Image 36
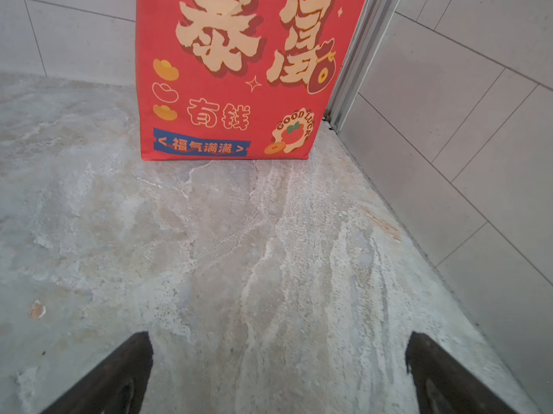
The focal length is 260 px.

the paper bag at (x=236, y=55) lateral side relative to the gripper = left
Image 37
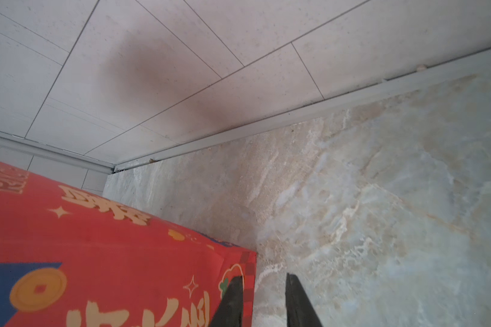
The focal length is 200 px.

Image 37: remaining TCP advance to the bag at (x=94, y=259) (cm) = 2.9
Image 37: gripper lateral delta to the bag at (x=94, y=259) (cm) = left: 10.4
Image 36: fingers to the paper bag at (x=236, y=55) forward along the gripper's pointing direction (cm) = 20.5
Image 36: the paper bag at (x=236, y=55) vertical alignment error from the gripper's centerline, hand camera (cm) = up: 9.1
